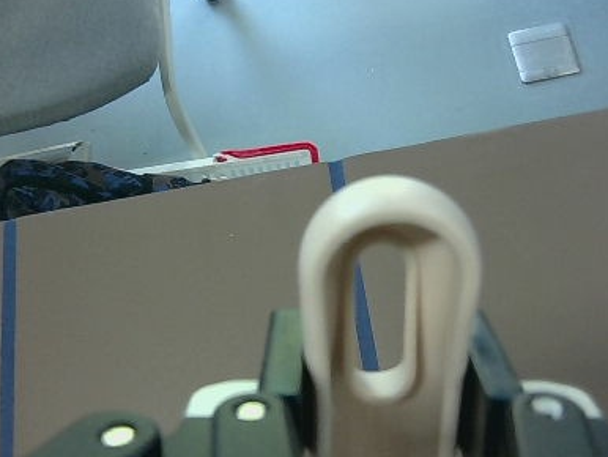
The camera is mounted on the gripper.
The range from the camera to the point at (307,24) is 149.7 centimetres.
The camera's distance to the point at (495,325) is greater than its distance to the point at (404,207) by 34.1 centimetres.
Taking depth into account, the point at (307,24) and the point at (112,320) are 111.8 centimetres apart.
